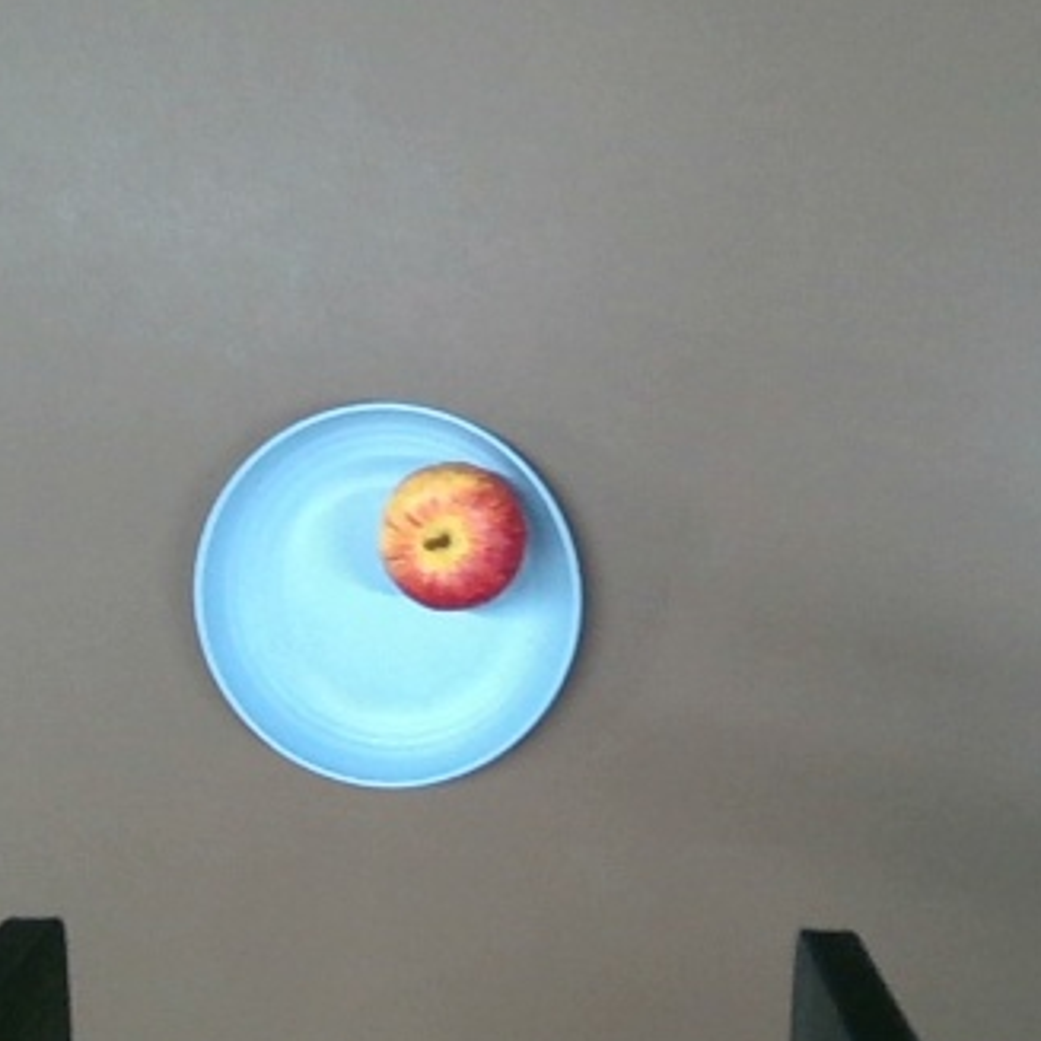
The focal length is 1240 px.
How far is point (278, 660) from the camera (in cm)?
66.1
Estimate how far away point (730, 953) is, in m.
0.666
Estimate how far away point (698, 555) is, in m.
0.645
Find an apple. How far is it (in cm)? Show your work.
Position in the image: (453, 530)
Endpoints: (380, 536), (526, 536)
Apparent size = 526 - 380 = 146 px
True size: about 7.1 cm
Distance = focal length * true size / apparent size = 1240 * 7.1 / 146 = 60.3 cm
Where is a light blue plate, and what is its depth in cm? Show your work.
Position in the image: (377, 689)
Endpoints: (195, 595), (580, 595)
Apparent size = 580 - 195 = 385 px
True size: about 20.1 cm
Distance = focal length * true size / apparent size = 1240 * 20.1 / 385 = 64.7 cm
